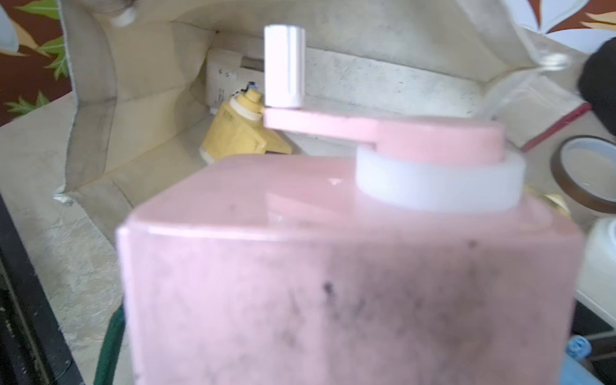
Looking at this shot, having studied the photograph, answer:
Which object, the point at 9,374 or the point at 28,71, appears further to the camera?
the point at 28,71

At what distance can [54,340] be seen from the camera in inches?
12.18

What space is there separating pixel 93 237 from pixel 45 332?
8.4 cm

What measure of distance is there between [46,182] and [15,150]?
7.8 cm

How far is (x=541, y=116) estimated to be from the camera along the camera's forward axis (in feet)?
1.20

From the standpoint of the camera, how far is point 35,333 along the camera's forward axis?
31.5 centimetres

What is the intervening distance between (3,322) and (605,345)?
1.630ft

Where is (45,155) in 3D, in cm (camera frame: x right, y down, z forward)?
(-31.8, -4.4, 41.7)

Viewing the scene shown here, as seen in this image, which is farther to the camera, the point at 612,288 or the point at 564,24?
the point at 564,24

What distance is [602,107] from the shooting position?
0.35 meters

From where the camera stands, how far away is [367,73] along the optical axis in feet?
1.11

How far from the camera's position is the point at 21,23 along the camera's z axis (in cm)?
44.0

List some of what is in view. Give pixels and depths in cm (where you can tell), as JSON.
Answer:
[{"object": "pink pencil sharpener", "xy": [349, 307]}, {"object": "yellow sharpener", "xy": [238, 132], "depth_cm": 30.6}]

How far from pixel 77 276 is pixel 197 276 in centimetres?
35.4

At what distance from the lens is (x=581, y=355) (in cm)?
22.6

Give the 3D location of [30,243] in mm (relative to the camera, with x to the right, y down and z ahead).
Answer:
(-282, 47, 356)

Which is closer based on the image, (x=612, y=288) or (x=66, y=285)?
(x=612, y=288)

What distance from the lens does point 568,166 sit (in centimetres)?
33.1
